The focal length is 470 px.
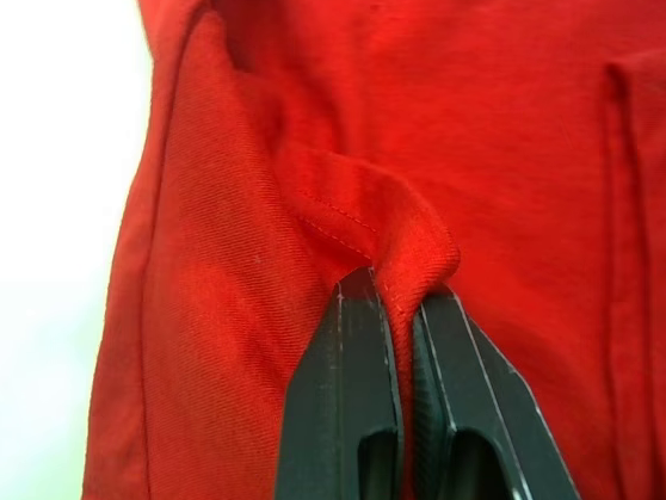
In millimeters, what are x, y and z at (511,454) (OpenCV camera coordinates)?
(21, 24, 56)

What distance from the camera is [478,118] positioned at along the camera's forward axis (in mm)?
120

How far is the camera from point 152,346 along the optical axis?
0.342 ft

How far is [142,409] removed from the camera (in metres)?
0.105

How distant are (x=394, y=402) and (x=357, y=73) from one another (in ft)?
0.300

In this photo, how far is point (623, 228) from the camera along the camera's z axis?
10.8cm

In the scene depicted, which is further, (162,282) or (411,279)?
(162,282)

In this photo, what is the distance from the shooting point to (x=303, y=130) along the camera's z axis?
121 millimetres

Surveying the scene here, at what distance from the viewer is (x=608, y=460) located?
0.089m

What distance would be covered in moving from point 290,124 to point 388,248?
0.169ft

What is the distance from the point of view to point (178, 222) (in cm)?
10.4

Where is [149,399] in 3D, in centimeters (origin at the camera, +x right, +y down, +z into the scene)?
(-4.0, 3.3, 10.3)

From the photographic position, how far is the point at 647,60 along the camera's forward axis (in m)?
0.115

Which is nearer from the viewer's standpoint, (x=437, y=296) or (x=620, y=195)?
(x=437, y=296)

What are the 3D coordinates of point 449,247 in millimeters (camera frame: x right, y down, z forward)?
(20, 0, 79)

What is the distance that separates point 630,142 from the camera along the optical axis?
113 mm

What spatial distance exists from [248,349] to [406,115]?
0.072 metres

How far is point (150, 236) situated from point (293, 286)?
4.3 cm

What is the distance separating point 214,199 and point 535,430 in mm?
74

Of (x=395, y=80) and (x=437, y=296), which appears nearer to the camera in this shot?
(x=437, y=296)

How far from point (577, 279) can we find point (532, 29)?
68 mm
